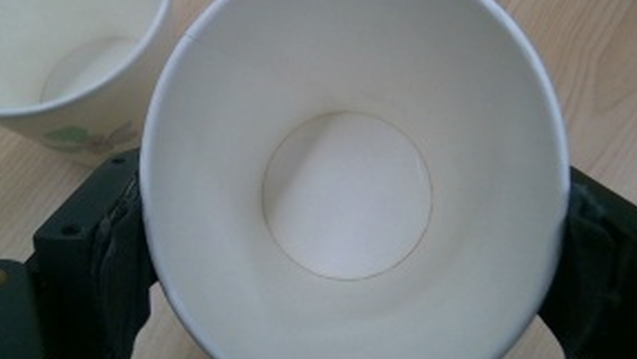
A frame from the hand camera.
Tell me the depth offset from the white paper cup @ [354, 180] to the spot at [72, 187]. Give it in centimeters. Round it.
4 centimeters
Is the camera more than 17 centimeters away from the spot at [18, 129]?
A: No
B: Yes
A
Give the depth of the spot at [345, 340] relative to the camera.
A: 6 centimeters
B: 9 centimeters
B
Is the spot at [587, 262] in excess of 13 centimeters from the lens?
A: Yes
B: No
B
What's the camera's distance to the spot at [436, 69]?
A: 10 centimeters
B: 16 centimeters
A
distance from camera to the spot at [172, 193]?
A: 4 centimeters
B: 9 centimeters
B
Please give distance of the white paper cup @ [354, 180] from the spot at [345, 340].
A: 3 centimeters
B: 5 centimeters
B
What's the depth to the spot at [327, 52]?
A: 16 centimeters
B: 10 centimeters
B
